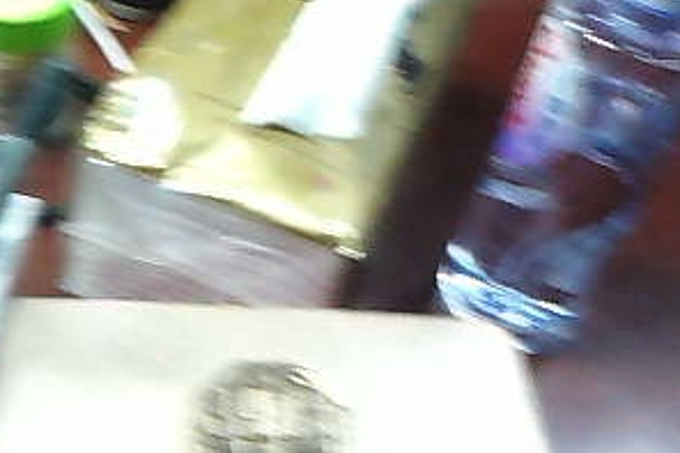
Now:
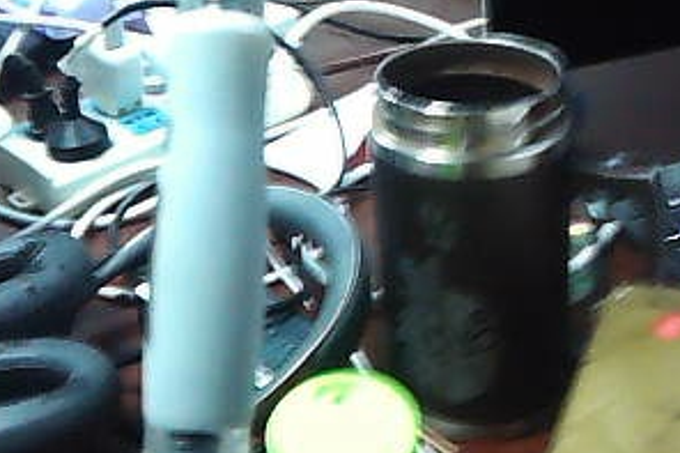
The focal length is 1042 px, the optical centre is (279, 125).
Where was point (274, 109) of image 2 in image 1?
out of view
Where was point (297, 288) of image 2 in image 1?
out of view
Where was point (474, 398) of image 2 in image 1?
out of view
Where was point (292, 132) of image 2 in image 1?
out of view
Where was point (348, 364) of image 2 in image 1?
out of view
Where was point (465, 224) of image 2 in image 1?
out of view
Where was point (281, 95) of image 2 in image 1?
out of view
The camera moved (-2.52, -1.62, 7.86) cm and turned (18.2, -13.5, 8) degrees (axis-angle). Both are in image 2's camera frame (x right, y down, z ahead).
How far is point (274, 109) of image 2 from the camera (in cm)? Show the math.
Same point in image 1: out of view, so can't triangulate
Depth by eye ≈ 72.6 cm
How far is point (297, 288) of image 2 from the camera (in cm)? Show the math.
Same point in image 1: out of view, so can't triangulate
Depth by eye ≈ 52.3 cm
